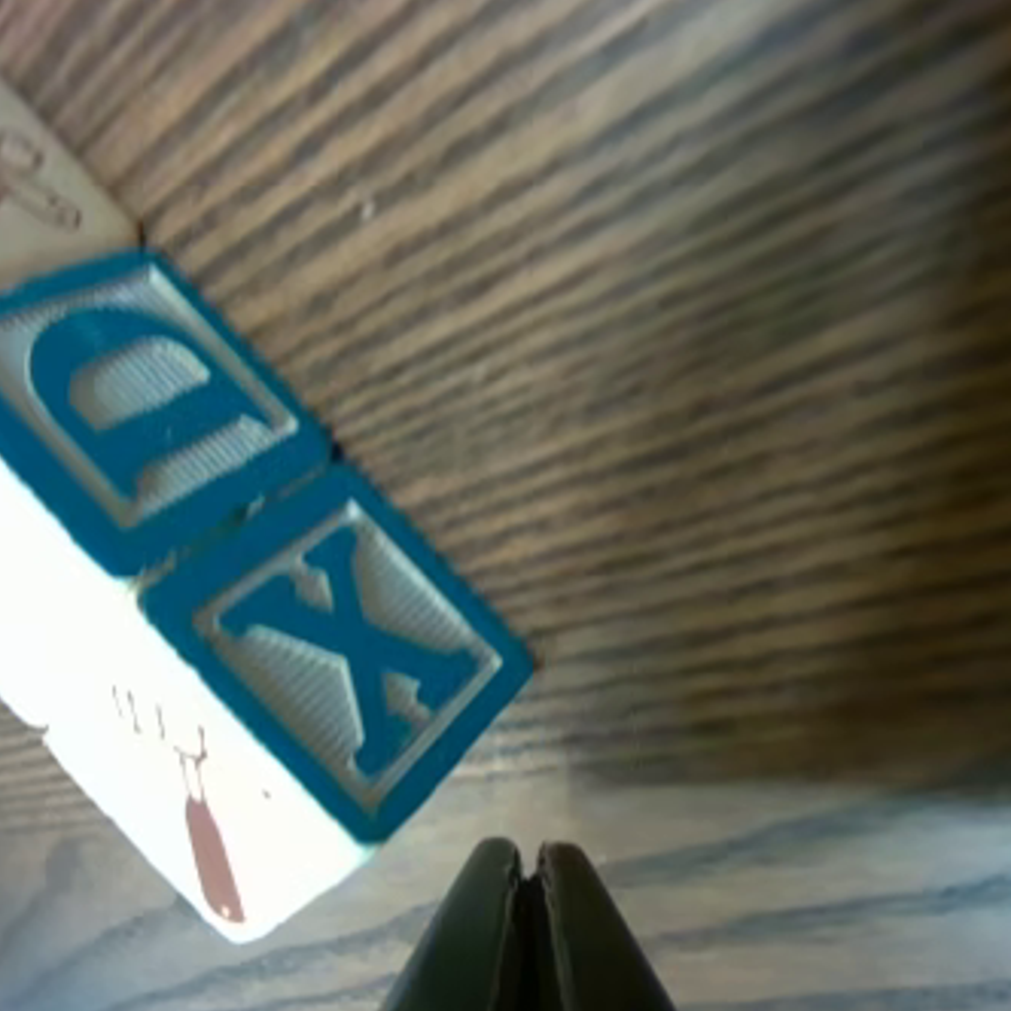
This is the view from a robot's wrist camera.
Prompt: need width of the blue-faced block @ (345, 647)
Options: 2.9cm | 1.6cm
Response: 2.9cm

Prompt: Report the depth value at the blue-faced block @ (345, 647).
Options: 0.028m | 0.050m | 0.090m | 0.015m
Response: 0.090m

